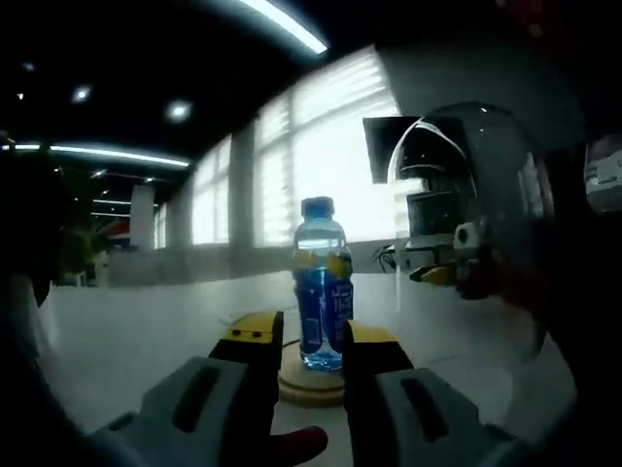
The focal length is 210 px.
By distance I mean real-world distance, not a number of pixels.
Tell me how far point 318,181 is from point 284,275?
3.260 feet

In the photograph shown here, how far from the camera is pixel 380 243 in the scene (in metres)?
1.434

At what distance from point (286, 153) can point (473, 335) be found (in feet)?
7.124

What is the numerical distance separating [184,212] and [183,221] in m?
0.205

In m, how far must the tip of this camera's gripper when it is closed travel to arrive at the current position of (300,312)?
0.113

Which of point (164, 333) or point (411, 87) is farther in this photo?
point (411, 87)

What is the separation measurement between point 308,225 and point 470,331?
31.6cm

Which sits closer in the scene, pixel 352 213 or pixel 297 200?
pixel 352 213

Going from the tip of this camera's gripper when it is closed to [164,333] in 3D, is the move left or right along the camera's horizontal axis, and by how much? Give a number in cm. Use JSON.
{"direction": "left", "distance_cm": 29.8}

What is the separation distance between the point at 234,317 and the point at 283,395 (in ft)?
1.037

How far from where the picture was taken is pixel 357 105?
1571mm

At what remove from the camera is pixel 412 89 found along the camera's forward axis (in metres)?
1.241

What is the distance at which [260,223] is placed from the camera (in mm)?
2266

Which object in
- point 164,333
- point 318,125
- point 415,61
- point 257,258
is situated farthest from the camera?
point 257,258

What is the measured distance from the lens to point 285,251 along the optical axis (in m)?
2.016

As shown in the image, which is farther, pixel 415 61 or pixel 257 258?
pixel 257 258

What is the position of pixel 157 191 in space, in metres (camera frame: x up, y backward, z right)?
(0.896, -4.291, -4.218)

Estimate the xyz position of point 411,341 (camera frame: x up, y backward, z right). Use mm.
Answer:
(-185, -259, 153)

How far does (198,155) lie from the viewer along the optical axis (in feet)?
11.769

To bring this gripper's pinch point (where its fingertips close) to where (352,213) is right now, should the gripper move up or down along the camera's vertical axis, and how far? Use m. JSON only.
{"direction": "up", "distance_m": 0.136}

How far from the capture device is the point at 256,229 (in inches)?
91.04

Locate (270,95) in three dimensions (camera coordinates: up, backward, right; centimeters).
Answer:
(174.7, -235.4, -59.7)

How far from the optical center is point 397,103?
1333mm

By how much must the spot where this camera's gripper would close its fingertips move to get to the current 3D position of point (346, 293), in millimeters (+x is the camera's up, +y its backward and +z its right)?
(-26, -93, 38)

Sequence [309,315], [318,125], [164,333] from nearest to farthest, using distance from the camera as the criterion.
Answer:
[309,315], [164,333], [318,125]

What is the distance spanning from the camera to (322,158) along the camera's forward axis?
1.798 meters

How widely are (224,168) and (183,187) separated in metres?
2.250
